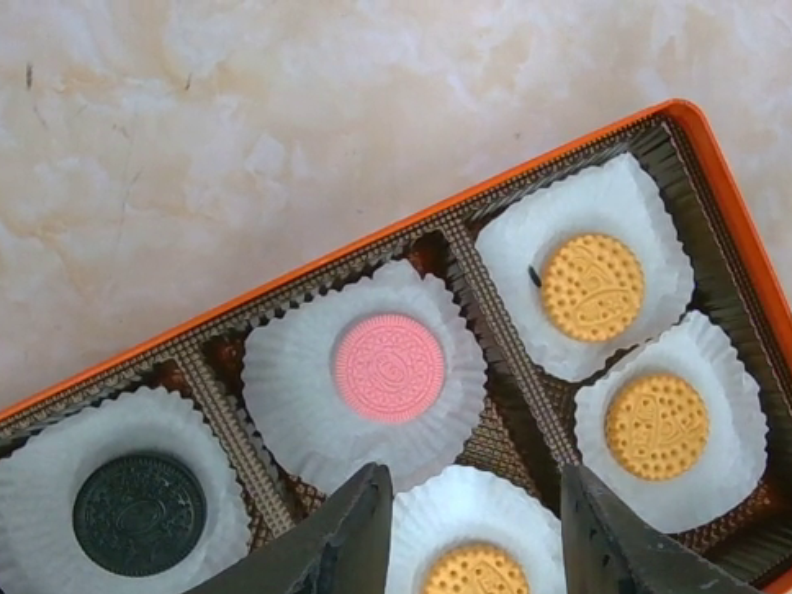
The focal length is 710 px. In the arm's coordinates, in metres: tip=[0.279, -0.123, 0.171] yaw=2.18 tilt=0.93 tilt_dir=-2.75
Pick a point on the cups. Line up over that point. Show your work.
Cups: at (285, 393)
Going straight down, the gripper lands at: (377, 450)
Offset right in the image ~ -0.035 m
Offset up in the image ~ 0.022 m
Image right, in the arm's axes = (cos(yaw), sin(yaw)) = (cos(2.18), sin(2.18)) = (-0.572, 0.820)
Image up, in the arm's axes = (-sin(yaw), cos(yaw)) = (-0.820, -0.572)
Move = offset right * image right + offset up * image up = -0.035 * (-0.572, 0.820) + 0.022 * (-0.820, -0.572) = (0.002, -0.041) m
Goal = tip + move = (0.279, -0.123) + (0.002, -0.041) = (0.281, -0.164) m
Length of the move = sqrt(0.002**2 + (-0.041)**2) = 0.041 m
Lined up before moving (within 0.02 m)? 0.041 >= 0.02, so no
